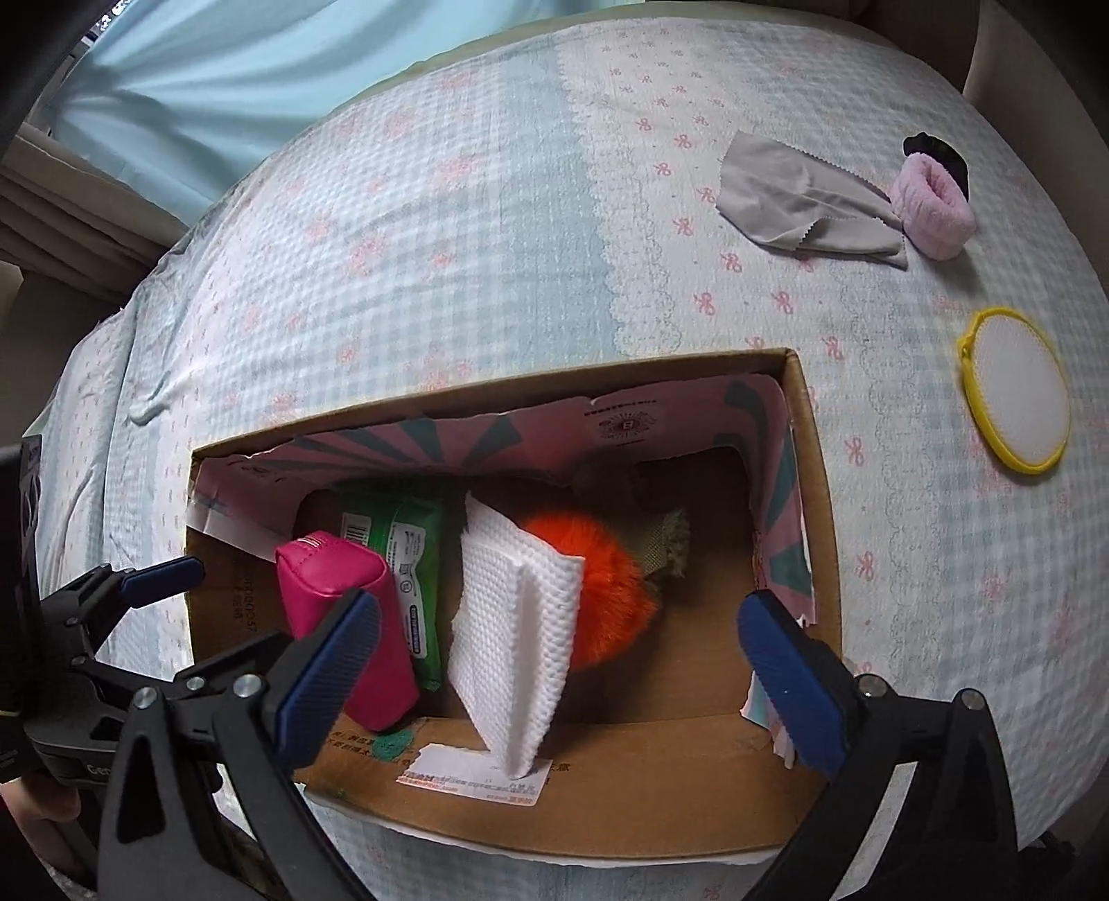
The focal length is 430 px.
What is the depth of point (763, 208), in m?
0.213
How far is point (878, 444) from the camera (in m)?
0.183
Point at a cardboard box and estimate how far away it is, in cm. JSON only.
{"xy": [660, 768], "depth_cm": 14.4}
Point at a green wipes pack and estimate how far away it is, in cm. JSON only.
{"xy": [402, 527], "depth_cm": 21.5}
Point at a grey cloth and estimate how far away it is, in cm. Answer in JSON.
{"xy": [787, 198], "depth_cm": 20.9}
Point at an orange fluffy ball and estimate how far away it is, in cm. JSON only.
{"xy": [617, 608], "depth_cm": 16.3}
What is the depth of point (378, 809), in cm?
12.3
